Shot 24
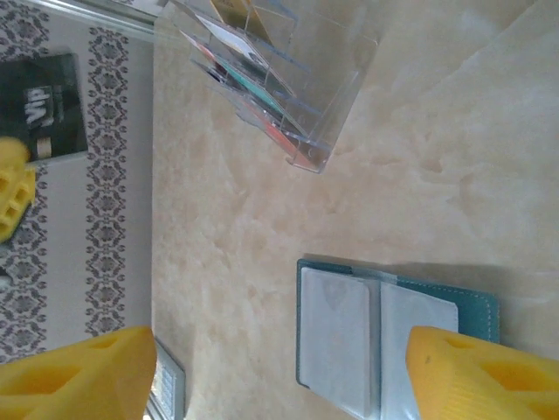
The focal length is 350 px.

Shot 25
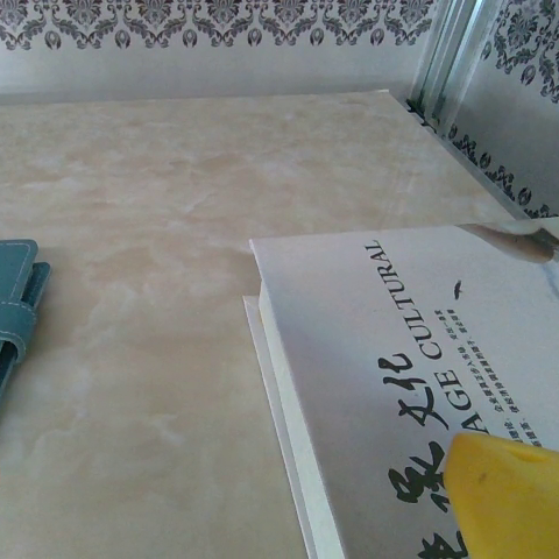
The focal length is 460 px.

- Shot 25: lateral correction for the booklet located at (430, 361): Right 0.08 m
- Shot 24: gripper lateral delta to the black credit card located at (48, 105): Left 0.15 m
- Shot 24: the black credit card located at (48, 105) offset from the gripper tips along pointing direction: 0.16 m
